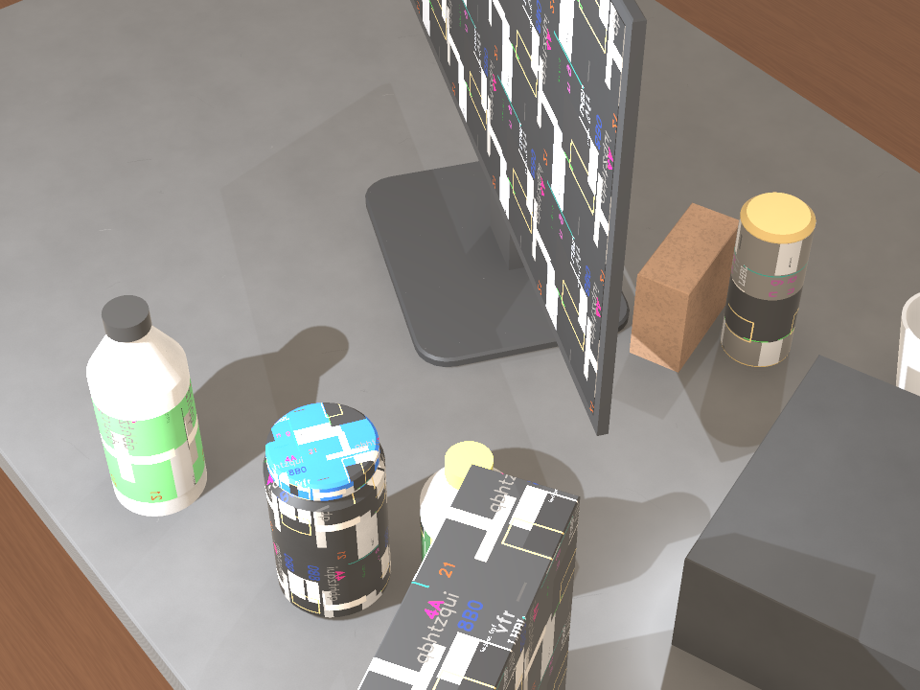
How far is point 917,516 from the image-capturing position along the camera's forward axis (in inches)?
40.38

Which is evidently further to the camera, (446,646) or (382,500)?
(382,500)

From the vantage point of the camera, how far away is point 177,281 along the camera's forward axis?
131.0cm

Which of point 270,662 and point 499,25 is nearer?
point 270,662

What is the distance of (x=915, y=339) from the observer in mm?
1153

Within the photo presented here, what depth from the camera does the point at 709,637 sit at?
1042 millimetres

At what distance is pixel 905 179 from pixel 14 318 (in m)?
0.739

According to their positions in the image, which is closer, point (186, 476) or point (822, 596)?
point (822, 596)

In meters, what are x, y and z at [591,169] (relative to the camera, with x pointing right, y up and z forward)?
(0.078, 0.104, 0.980)

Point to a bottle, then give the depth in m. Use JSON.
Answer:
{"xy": [146, 412], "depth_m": 1.070}

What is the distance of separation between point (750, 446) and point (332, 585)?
33.0 cm

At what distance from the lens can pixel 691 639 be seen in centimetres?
105.5

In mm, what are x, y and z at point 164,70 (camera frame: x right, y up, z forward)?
(-269, 250, 1502)

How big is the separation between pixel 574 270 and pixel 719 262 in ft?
0.640

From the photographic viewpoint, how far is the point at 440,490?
102.4 centimetres

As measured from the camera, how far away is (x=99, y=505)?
1153mm

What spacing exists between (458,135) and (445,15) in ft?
0.496

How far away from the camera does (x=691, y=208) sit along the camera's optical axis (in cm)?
124.3

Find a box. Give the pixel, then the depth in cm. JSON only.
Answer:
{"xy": [683, 287], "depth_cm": 118.3}
